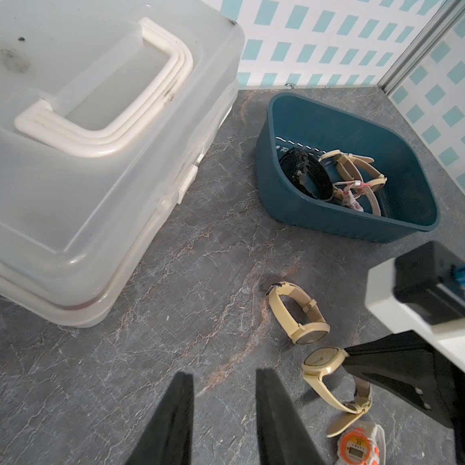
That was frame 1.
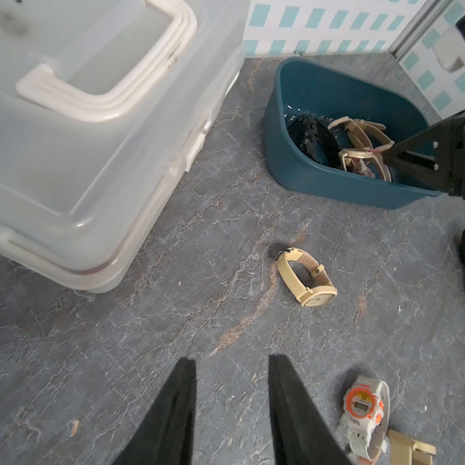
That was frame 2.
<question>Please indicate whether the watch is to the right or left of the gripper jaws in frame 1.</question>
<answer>right</answer>
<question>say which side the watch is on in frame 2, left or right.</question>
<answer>right</answer>
